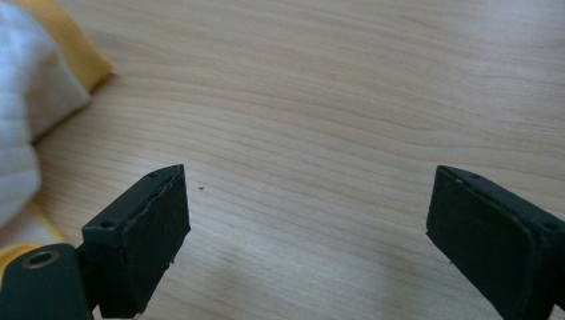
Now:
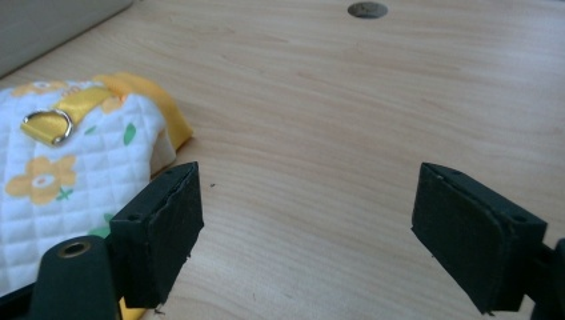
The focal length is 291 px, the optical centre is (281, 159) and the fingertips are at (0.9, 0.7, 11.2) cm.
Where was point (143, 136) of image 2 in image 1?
[7, 57]
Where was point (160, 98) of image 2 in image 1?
[46, 11]
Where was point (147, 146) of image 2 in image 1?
[14, 70]
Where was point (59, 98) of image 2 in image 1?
out of view
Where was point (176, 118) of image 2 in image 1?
[79, 42]
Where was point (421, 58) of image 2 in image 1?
out of view
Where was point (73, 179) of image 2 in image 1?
out of view
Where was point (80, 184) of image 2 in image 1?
out of view
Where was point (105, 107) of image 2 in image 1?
out of view
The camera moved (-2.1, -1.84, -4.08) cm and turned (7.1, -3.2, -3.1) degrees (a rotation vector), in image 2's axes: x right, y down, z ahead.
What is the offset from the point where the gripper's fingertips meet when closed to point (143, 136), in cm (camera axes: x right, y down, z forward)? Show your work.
In image 1: (7, 57)
Lens distortion: small
Corrected for the turn = (7, 57) rotated by (-7.1, 3.2, 3.1) degrees = (50, 87)
Disparity in x = 50 − 143 = -93 px
Pixels from centre = 50 − 281 = -231 px
Depth = (focal length × move right − pixels from centre × move ahead) / disparity = (291 × (-2.1) − (-231) × (-4.08)) / (-93) = (-611.1 − 942.48) / (-93) = -1553.58 / (-93) = 16.7 cm
Right of the camera = (x − centre x) × depth / focal length = (143 − 281) × 16.7 / 291 = -7.9 cm
Down from the camera = (y − centre y) × depth / focal length = (136 − 159) × 16.7 / 291 = -1.3 cm
From the fingertips = (right, down, depth) − fingertips = (-7.9, -1.3, 16.7) − (0.9, 0.7, 11.2) = (-8.8, -2.0, 5.5) cm
Between the fingers? no
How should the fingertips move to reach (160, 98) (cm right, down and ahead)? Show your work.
In image 1: (46, 11)
Lens distortion: small
Corrected for the turn = (46, 11) rotated by (-7.1, 3.2, 3.1) degrees = (90, 48)
Disparity in x = 90 − 160 = -70 px
Pixels from centre = 90 − 281 = -191 px
Depth = (focal length × move right − pixels from centre × move ahead) / disparity = (291 × (-2.1) − (-191) × (-4.08)) / (-70) = (-611.1 − 779.28) / (-70) = -1390.38 / (-70) = 19.9 cm
Right of the camera = (x − centre x) × depth / focal length = (160 − 281) × 19.9 / 291 = -8.3 cm
Down from the camera = (y − centre y) × depth / focal length = (98 − 159) × 19.9 / 291 = -4.2 cm
From the fingertips = (right, down, depth) − fingertips = (-8.3, -4.2, 19.9) − (0.9, 0.7, 11.2) = (-9.2, -4.9, 8.7) cm
Between the fingers? no
